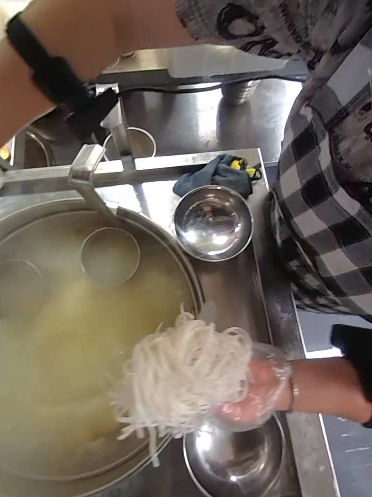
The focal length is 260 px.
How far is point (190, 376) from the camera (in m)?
0.221
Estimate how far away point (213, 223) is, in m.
0.482
